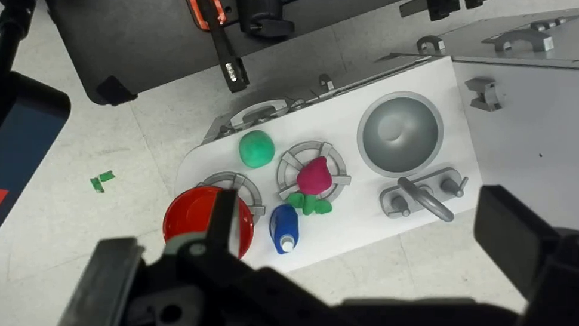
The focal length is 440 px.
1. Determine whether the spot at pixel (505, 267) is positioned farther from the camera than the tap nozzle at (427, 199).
no
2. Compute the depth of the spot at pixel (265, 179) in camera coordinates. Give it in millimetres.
It's 847 millimetres away.
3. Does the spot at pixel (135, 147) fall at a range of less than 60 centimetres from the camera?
no
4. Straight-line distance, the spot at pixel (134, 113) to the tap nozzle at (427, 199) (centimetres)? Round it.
Around 86 centimetres.
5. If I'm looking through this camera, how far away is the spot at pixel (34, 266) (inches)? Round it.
Approximately 53 inches.
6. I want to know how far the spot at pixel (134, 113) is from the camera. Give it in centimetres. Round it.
Estimated at 124 centimetres.
